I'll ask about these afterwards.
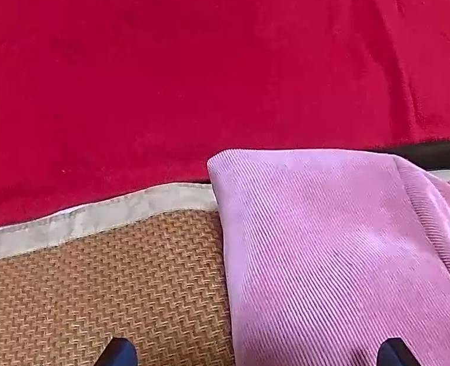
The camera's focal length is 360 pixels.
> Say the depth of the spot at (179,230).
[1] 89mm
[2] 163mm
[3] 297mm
[3] 297mm
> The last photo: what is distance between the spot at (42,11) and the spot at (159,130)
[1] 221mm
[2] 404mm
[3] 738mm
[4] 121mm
[1] 221mm
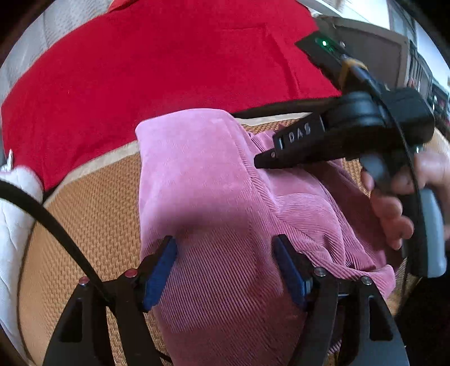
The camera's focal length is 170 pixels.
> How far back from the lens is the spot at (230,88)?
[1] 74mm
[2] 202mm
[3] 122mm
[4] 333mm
[4] 333mm
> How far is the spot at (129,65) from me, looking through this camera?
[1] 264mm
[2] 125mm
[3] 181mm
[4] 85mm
[1] 264mm
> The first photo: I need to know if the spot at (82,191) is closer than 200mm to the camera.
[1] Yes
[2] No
[2] No
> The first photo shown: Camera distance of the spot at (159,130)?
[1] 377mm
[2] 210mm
[1] 377mm
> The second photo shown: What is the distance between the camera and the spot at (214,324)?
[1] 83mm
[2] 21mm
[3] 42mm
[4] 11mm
[1] 83mm
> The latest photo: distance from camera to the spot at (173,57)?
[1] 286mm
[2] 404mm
[1] 286mm
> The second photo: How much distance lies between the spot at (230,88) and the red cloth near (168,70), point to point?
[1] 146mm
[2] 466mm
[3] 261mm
[1] 146mm
